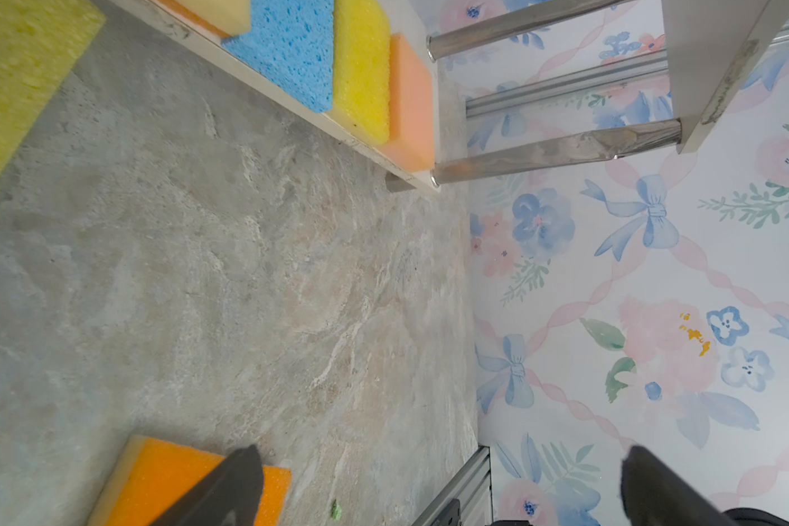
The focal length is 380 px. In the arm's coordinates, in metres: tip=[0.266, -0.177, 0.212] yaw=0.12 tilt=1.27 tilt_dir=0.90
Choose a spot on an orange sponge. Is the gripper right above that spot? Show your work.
Orange sponge: at (160, 470)
Going straight down, the gripper lands at: (26, 426)
Offset right in the image ~ 0.053 m
Offset up in the image ~ -0.028 m
Image right, in the arm's axes = (cos(yaw), sin(yaw)) = (cos(0.12), sin(0.12)) = (0.993, 0.120)
Image up, in the arm's axes = (-sin(yaw), cos(yaw)) = (-0.120, 0.993)
Move = offset right * image right + offset up * image up = 0.053 * (0.993, 0.120) + (-0.028) * (-0.120, 0.993) = (0.056, -0.021) m
Target = tip + move = (0.266, -0.177) + (0.056, -0.021) = (0.322, -0.198) m
Length of the move = sqrt(0.056**2 + (-0.021)**2) = 0.060 m
Lined up (within 0.02 m)? 0.060 >= 0.02, so no
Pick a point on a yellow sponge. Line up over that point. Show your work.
Yellow sponge: at (361, 22)
Going straight down, the gripper lands at: (26, 426)
Offset right in the image ~ 0.106 m
Offset up in the image ~ 0.271 m
Image right, in the arm's axes = (cos(yaw), sin(yaw)) = (cos(0.12), sin(0.12)) = (0.993, 0.120)
Image up, in the arm's axes = (-sin(yaw), cos(yaw)) = (-0.120, 0.993)
Move = offset right * image right + offset up * image up = 0.106 * (0.993, 0.120) + 0.271 * (-0.120, 0.993) = (0.073, 0.282) m
Target = tip + move = (0.266, -0.177) + (0.073, 0.282) = (0.339, 0.105) m
Length of the move = sqrt(0.073**2 + 0.282**2) = 0.291 m
Lined up to begin with (within 0.02 m)? 0.291 >= 0.02, so no
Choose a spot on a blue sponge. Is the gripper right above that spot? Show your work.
Blue sponge: at (287, 48)
Going straight down, the gripper lands at: (26, 426)
Offset right in the image ~ 0.044 m
Offset up in the image ~ 0.198 m
Image right, in the arm's axes = (cos(yaw), sin(yaw)) = (cos(0.12), sin(0.12)) = (0.993, 0.120)
Image up, in the arm's axes = (-sin(yaw), cos(yaw)) = (-0.120, 0.993)
Move = offset right * image right + offset up * image up = 0.044 * (0.993, 0.120) + 0.198 * (-0.120, 0.993) = (0.020, 0.202) m
Target = tip + move = (0.266, -0.177) + (0.020, 0.202) = (0.286, 0.025) m
Length of the move = sqrt(0.020**2 + 0.202**2) = 0.203 m
Lined up (within 0.02 m)? 0.203 >= 0.02, so no
